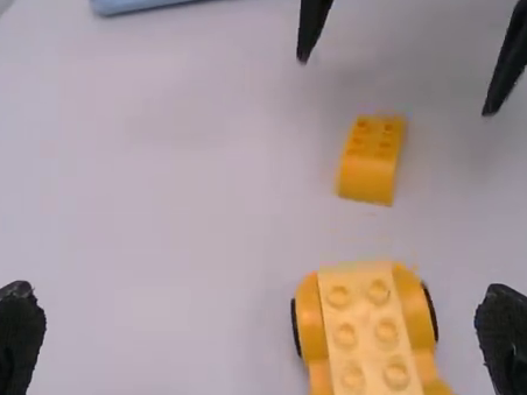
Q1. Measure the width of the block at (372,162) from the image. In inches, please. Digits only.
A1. 1.3

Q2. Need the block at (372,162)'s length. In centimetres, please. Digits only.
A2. 5.6

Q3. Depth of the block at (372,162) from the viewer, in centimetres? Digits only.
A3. 26.0

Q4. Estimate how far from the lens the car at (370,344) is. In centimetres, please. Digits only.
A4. 17.6

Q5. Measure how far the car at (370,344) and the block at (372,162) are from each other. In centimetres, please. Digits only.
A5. 11.0

